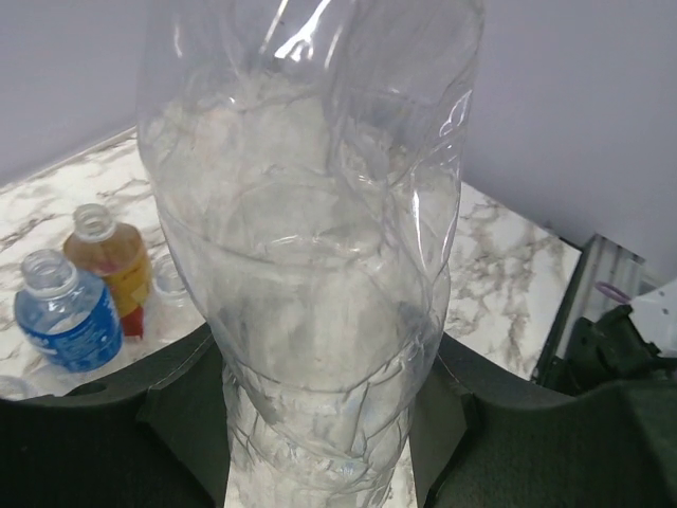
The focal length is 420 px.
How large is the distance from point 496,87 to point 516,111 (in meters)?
0.053

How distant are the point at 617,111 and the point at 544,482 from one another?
725 mm

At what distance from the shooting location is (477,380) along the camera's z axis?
0.080 meters

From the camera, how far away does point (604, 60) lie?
583 millimetres

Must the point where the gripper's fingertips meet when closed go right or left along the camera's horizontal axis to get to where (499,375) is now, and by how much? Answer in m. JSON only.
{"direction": "right", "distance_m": 0.039}

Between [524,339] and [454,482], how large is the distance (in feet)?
1.840

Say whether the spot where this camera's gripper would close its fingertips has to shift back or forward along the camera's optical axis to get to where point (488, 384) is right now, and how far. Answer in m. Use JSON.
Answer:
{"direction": "back", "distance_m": 0.073}

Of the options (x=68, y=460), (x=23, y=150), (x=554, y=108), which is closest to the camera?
(x=68, y=460)

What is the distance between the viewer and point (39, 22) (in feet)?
1.632

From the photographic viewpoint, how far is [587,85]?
612mm

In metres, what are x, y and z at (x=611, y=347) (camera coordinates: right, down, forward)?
(0.307, 0.101, 0.467)

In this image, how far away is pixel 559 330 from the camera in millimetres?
600

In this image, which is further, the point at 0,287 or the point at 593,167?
the point at 593,167

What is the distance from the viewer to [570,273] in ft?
2.229

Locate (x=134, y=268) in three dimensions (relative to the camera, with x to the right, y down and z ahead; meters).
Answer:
(-0.191, 0.008, 0.380)

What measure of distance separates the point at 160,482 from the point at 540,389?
0.071 metres

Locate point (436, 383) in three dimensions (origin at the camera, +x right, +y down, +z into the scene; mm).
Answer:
(20, 26, 88)

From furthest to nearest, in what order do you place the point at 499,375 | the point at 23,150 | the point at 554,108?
the point at 554,108, the point at 23,150, the point at 499,375

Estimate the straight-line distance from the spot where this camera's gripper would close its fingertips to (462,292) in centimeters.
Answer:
49.5

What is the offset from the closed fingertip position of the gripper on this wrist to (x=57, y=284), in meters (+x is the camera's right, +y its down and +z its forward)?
(-0.192, -0.001, 0.137)

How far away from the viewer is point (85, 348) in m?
0.322

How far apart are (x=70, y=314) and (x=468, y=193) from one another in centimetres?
64.4

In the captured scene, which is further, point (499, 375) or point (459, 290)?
point (459, 290)

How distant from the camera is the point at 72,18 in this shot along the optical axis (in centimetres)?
52.6

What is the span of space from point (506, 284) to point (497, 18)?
0.407m

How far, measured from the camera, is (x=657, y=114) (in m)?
0.585
